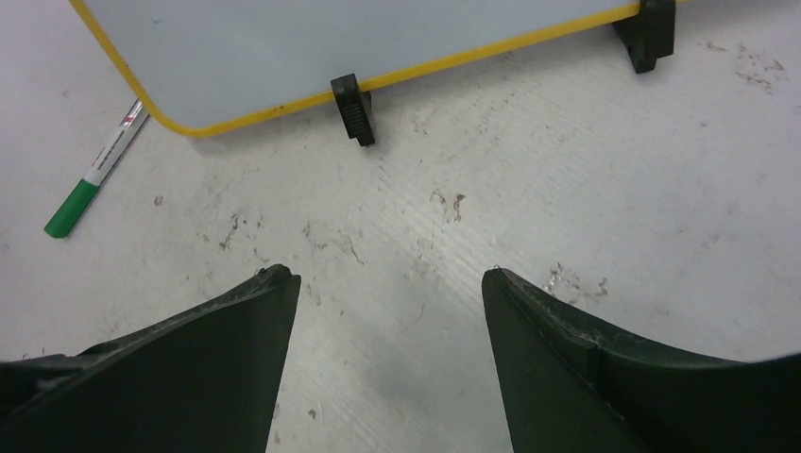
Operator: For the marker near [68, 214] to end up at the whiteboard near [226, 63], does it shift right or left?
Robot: Right
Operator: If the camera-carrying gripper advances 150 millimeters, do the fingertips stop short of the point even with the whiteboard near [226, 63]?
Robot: No
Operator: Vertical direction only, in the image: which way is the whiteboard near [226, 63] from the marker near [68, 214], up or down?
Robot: Up
